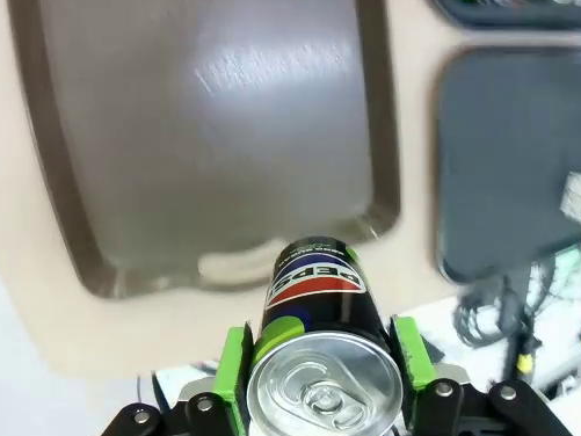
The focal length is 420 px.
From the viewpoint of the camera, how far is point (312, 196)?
36.9 centimetres

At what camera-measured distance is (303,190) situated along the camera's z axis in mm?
365

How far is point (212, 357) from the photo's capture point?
420 millimetres

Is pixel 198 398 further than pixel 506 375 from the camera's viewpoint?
No

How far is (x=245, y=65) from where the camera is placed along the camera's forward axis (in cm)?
31.3

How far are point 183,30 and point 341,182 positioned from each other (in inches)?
7.31

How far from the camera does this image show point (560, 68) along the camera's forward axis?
384mm

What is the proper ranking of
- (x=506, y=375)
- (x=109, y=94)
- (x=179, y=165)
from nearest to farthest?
(x=109, y=94), (x=179, y=165), (x=506, y=375)

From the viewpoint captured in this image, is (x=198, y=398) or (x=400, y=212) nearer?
(x=198, y=398)

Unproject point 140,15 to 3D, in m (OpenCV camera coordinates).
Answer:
(-0.113, -0.154, 0.280)

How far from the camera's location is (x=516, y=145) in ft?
1.33

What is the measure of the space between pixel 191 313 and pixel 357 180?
0.664 feet

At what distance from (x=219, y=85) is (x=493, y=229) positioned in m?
0.33

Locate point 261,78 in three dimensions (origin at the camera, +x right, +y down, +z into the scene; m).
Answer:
(-0.023, -0.110, 0.320)

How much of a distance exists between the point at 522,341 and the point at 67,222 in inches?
32.23

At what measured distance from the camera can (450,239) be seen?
0.43m

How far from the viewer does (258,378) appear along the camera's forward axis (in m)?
0.13

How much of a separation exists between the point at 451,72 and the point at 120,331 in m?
0.40

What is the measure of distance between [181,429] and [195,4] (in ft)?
0.95

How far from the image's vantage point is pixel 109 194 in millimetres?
326

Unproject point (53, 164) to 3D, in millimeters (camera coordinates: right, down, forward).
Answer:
(-185, -42, 292)

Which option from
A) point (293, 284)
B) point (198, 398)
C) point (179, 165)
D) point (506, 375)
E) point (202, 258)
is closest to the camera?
point (198, 398)

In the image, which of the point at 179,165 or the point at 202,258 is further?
the point at 202,258
